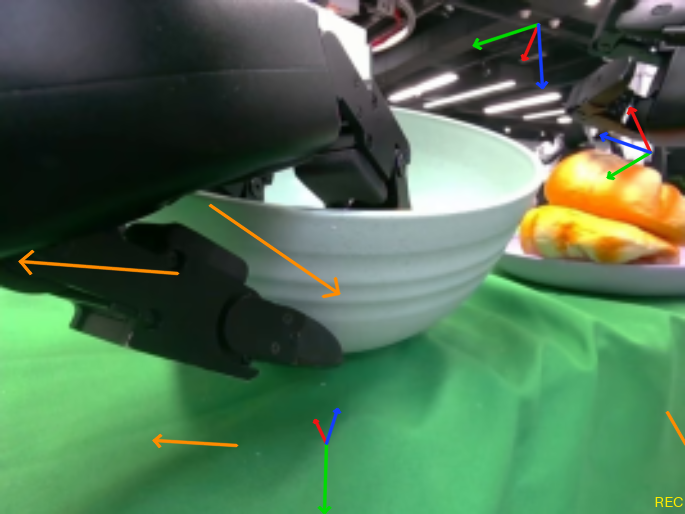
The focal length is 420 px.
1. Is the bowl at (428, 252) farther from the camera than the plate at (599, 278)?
nope
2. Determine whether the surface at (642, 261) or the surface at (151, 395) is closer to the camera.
the surface at (151, 395)
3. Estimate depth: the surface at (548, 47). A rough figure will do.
231 in
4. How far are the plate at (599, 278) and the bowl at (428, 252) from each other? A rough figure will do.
8 in
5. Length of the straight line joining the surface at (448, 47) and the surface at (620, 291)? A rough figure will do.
250 in
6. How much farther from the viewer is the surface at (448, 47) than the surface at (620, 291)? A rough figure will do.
216 in
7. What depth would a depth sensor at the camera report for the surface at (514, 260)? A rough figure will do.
13 in
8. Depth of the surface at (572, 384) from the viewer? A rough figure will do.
7 in
